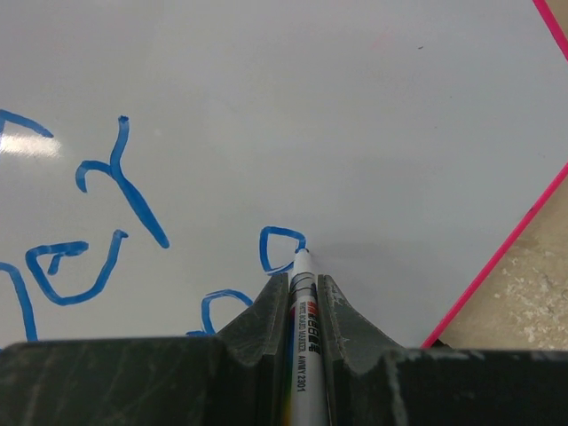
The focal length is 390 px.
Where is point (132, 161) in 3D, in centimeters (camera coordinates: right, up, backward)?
(-5.9, 2.0, -15.4)

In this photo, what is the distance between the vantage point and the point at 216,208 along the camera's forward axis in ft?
0.549

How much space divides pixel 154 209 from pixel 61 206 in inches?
1.31

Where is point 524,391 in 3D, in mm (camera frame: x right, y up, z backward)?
(20, -15, -30)

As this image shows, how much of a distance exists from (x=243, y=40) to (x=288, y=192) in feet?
0.212

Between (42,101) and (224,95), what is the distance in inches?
2.52

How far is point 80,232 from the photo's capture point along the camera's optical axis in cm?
15.6

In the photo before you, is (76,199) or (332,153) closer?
(76,199)

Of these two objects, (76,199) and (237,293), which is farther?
(237,293)

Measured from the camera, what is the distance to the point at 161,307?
6.75 inches

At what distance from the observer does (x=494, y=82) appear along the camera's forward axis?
0.180 metres

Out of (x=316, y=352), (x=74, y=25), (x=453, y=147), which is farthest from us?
(x=453, y=147)

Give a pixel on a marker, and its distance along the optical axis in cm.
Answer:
(306, 355), 9.1 cm

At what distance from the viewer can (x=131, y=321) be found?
0.170 m

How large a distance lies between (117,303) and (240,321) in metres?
0.093

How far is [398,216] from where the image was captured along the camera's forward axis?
191 millimetres

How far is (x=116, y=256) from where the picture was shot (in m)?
0.161

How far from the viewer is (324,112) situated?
0.168m
